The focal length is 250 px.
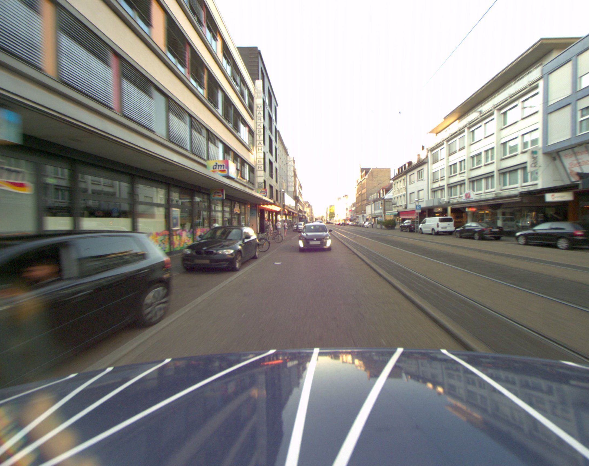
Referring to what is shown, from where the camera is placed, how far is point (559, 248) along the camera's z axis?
11415mm

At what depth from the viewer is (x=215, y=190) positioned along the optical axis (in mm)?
14345

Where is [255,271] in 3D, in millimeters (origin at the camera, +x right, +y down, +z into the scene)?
(-1315, 1332, 8851)

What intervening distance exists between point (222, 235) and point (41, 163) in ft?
17.1

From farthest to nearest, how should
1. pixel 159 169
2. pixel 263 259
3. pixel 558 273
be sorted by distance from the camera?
1. pixel 263 259
2. pixel 159 169
3. pixel 558 273

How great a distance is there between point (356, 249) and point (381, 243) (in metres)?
4.07

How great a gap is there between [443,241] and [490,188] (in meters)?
10.4

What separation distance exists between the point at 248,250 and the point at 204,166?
25.0 feet

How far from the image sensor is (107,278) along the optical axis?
12.1 feet

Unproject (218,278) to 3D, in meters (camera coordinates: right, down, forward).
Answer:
(-2.28, 1.37, 7.89)

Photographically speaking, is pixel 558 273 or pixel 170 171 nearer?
pixel 558 273

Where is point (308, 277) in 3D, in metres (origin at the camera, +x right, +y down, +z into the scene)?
(0.46, 1.32, 7.49)

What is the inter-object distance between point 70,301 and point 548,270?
10606 millimetres

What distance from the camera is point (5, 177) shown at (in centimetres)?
574

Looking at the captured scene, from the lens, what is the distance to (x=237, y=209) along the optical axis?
20.2 m

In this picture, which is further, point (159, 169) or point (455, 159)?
point (455, 159)

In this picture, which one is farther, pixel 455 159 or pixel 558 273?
pixel 455 159

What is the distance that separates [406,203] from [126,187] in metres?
43.6

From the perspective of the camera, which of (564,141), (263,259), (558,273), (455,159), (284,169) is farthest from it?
(284,169)

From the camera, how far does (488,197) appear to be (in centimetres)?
2260

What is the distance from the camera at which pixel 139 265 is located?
3.91m

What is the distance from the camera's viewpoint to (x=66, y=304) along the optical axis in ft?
9.11

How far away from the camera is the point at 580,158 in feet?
47.8
